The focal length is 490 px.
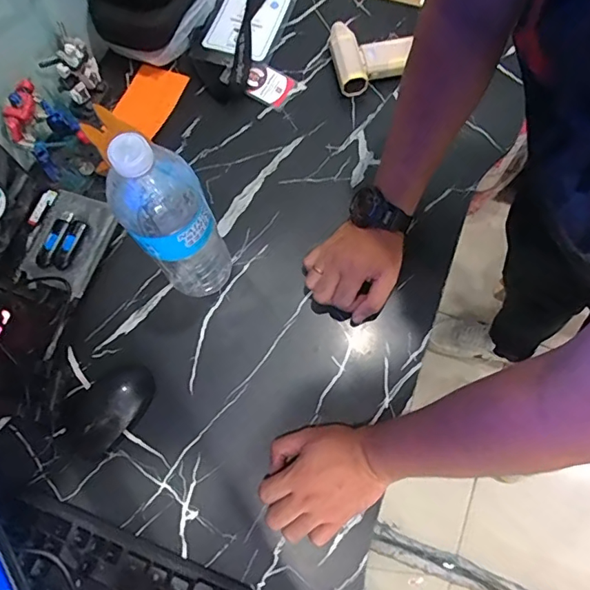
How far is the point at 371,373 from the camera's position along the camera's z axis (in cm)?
56.2

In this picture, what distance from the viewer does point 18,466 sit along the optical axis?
54.4 centimetres

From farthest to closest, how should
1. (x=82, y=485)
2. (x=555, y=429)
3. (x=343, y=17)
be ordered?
1. (x=343, y=17)
2. (x=82, y=485)
3. (x=555, y=429)

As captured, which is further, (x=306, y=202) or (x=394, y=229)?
(x=306, y=202)

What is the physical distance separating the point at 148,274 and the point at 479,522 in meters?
1.074

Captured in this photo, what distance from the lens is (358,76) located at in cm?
65.1

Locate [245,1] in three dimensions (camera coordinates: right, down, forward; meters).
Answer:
(-0.073, -0.434, 0.720)

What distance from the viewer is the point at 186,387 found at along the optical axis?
565mm

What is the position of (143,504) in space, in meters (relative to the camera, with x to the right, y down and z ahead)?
(-0.164, 0.227, 0.526)

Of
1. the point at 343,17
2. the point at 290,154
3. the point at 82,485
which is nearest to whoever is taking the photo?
the point at 82,485

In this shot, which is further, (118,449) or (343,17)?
(343,17)

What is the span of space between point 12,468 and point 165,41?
579 mm

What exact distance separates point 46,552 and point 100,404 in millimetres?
153

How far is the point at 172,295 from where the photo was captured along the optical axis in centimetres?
60.0

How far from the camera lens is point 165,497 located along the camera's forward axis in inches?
20.83

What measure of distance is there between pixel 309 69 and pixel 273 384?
45.0 cm

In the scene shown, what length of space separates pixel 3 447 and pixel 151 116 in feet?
1.500

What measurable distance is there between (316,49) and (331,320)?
1.337 feet

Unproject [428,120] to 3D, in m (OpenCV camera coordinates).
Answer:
(0.137, -0.179, 0.498)

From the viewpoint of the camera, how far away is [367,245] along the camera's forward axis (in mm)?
553

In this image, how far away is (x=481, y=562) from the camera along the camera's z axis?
119.4 cm

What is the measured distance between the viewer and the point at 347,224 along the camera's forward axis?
0.592 m

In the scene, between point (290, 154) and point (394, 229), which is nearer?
point (394, 229)
